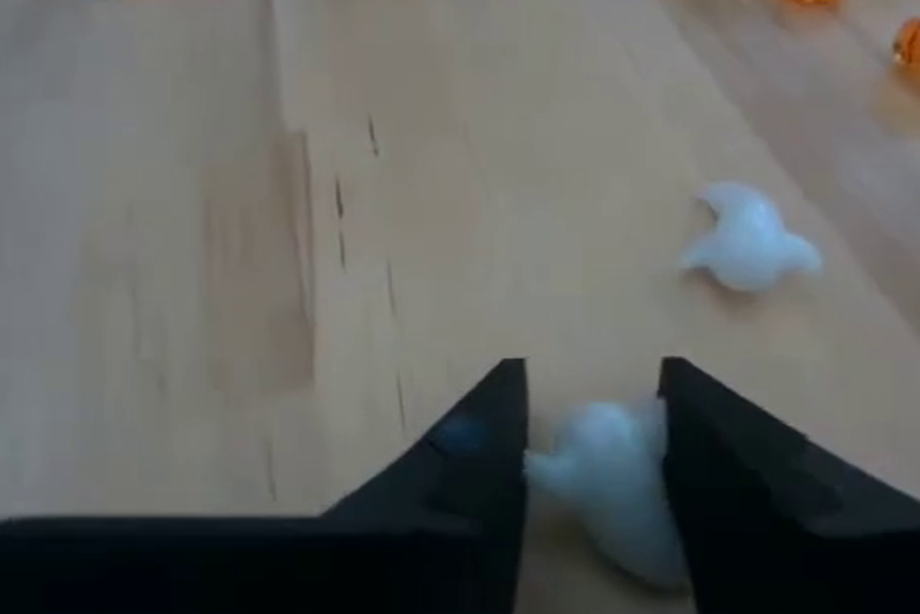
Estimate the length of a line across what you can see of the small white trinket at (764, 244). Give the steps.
Physical span: about 2.1 cm
Edge pixels: (715, 228), (820, 263)
Span in pixels = sqrt((820 - 715)^2 + (263 - 228)^2) = 111 px
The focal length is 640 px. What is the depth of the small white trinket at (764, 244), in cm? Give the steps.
Depth = focal length * physical span / span in pixels = 640 * 2.1 / 111 = 12.1 cm
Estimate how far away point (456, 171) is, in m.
0.137
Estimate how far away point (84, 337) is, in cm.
11.2
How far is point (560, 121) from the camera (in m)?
0.146
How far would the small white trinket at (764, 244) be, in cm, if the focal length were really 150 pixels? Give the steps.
Depth = focal length * physical span / span in pixels = 150 * 2.1 / 111 = 2.8 cm
